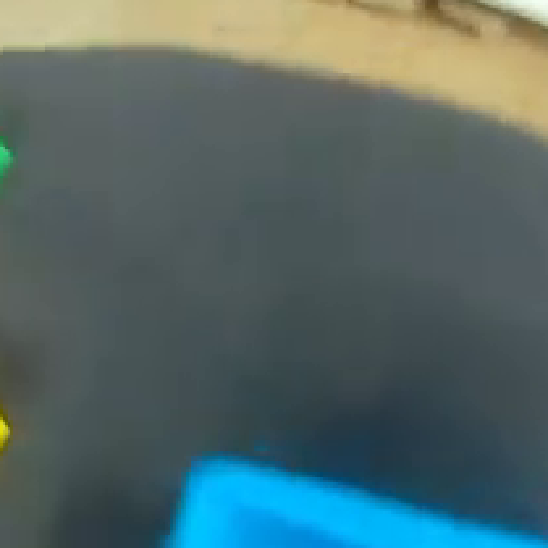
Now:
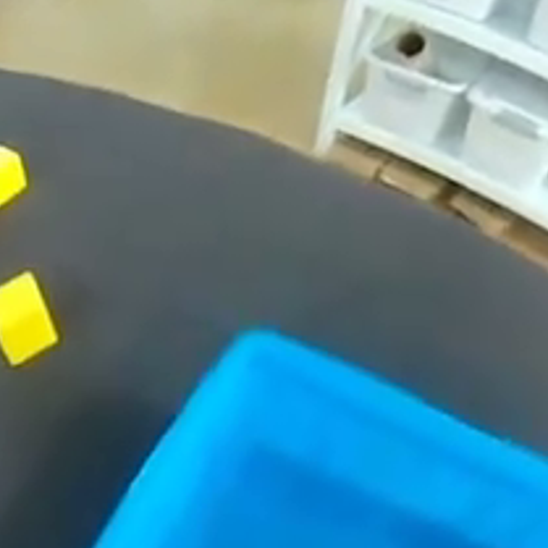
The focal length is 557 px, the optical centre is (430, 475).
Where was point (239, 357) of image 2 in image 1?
[215, 499]
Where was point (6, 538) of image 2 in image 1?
out of view
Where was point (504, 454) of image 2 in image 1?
out of view
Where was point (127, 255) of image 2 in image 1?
[49, 283]
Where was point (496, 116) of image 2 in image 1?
out of view
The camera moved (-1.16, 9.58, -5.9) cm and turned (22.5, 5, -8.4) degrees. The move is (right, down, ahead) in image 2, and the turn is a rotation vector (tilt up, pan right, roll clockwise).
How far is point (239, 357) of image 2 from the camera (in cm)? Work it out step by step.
Match in image 1: (215, 499)
Lens distortion: too large to triangulate
Depth by eye ≈ 18.7 cm
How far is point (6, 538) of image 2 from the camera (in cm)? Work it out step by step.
Match in image 1: out of view, so can't triangulate
Depth by eye ≈ 19.8 cm
